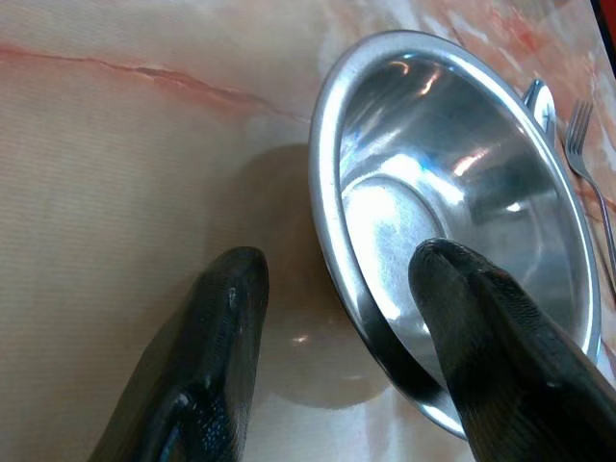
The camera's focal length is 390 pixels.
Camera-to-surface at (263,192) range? Roughly 5.0 inches.
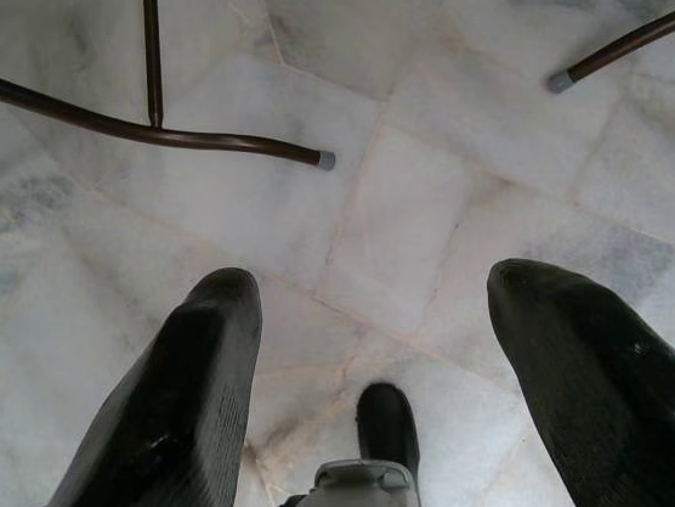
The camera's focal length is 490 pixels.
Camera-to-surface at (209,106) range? Roughly 29.1 inches.
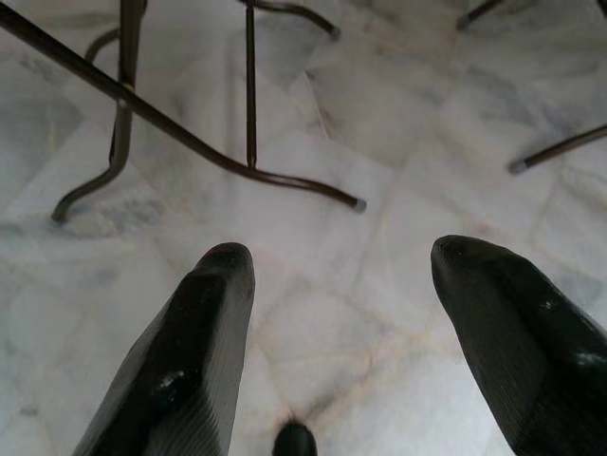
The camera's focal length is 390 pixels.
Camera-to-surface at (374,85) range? Roughly 34.6 inches.
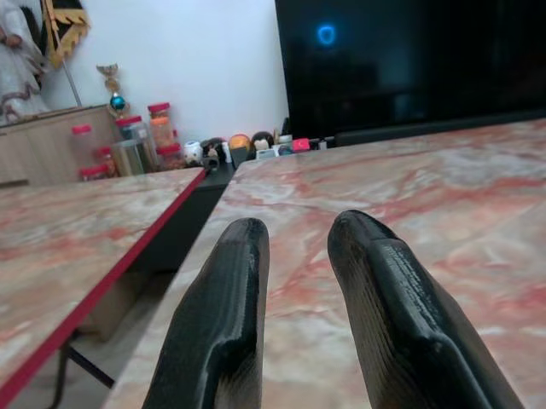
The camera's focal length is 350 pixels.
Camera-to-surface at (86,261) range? Roughly 19.4 inches.
